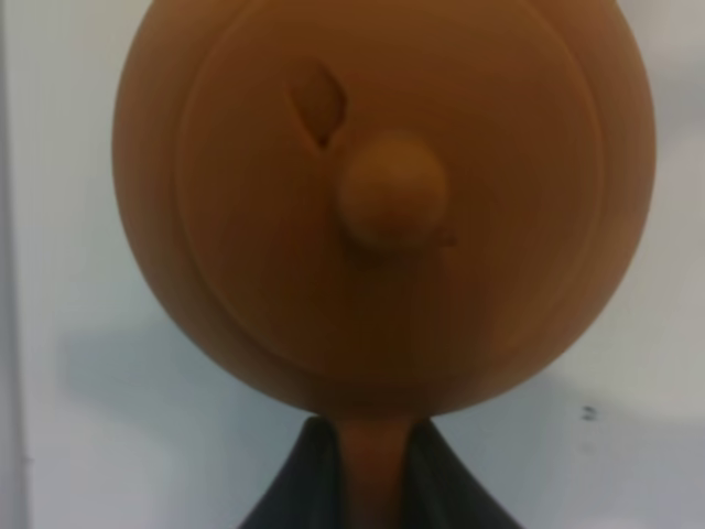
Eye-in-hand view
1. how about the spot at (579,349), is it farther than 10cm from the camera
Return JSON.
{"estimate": true}
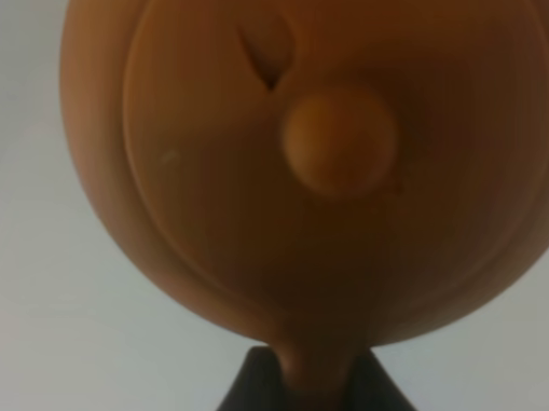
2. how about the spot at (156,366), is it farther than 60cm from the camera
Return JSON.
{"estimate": false}
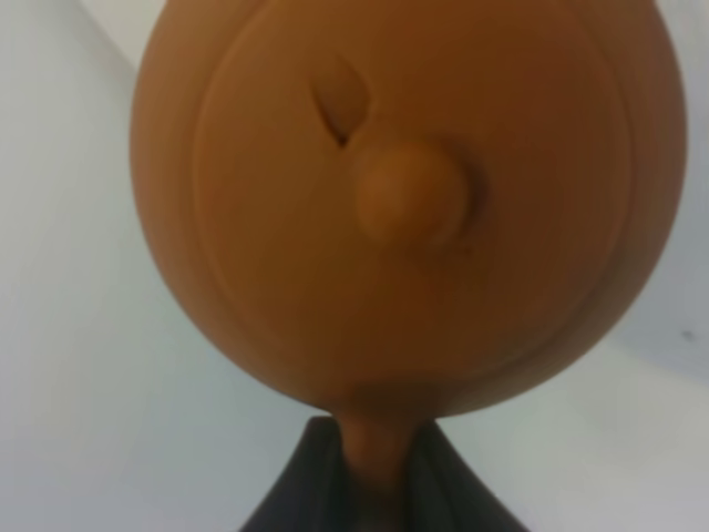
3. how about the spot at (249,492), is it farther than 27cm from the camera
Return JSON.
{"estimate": true}
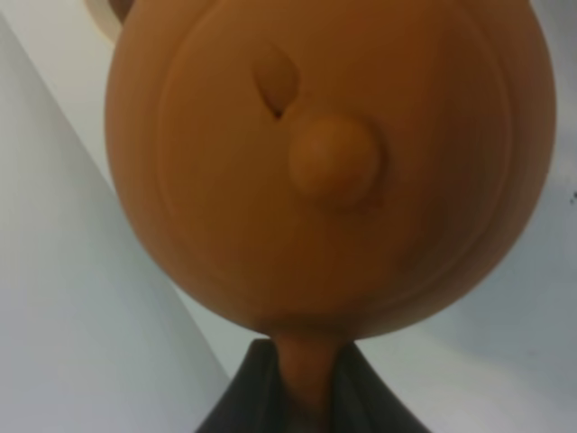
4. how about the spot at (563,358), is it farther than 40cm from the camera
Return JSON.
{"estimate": false}
